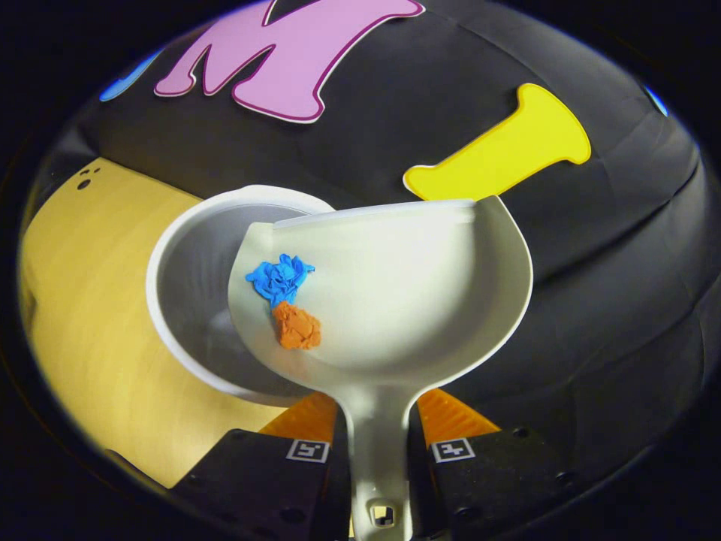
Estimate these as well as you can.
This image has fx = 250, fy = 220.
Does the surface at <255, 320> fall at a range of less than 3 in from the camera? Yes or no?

no

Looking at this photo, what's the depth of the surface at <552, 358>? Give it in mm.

441

